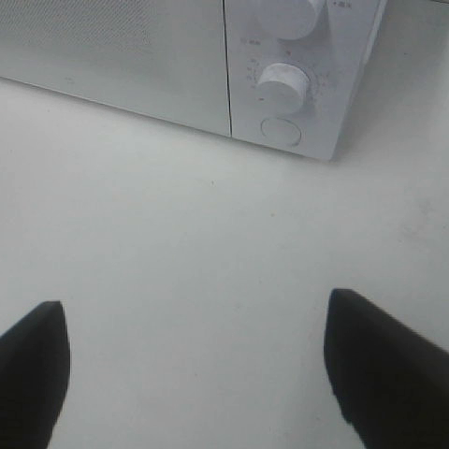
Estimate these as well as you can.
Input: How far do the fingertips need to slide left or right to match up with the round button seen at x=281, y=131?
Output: Measured left/right from the fingertips, the round button seen at x=281, y=131 sits 8.7 cm right.
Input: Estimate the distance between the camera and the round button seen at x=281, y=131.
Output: The round button seen at x=281, y=131 lies at roughly 40.3 cm from the camera.
